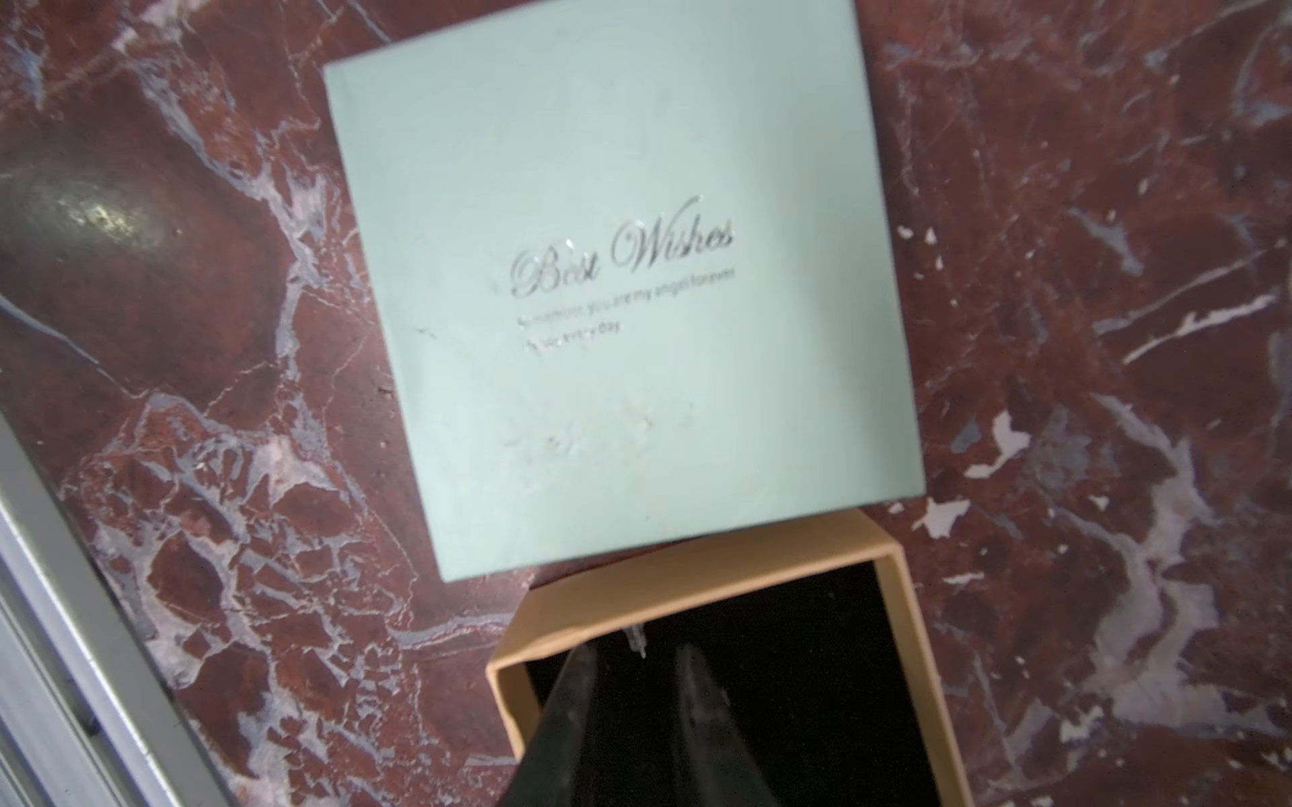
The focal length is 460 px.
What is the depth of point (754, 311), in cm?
7.9
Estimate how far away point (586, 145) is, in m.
0.08
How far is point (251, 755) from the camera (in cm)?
13.7
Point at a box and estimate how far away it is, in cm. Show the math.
Location: (612, 166)
Endpoints: (378, 312), (885, 220)
Size in the image = √((885 - 378)² + (312 - 220)²) = 515 px
Real size ≈ 9.0 cm
Distance = focal length × real size / size in the image = 460 × 9.0 / 515 = 8.0 cm
